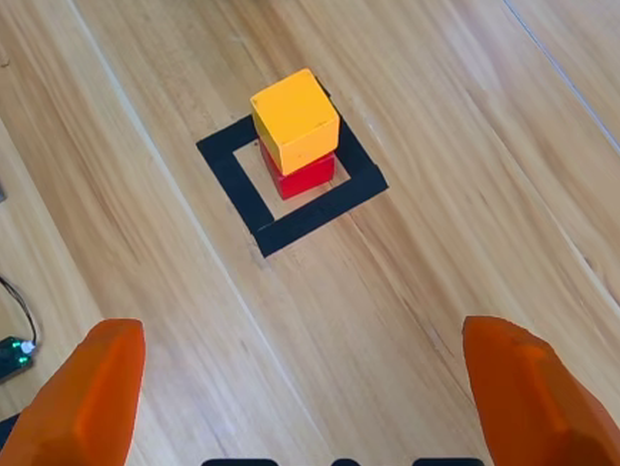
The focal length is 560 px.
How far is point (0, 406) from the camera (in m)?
0.387
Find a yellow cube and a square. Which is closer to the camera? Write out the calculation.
Yellow cube: pixel (297, 122), depth: about 32.7 cm
Square: pixel (272, 233), depth: about 39.9 cm
Depths: 32.7 < 39.9
Answer: yellow cube
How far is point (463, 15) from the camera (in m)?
0.419
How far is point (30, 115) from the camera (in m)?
0.424
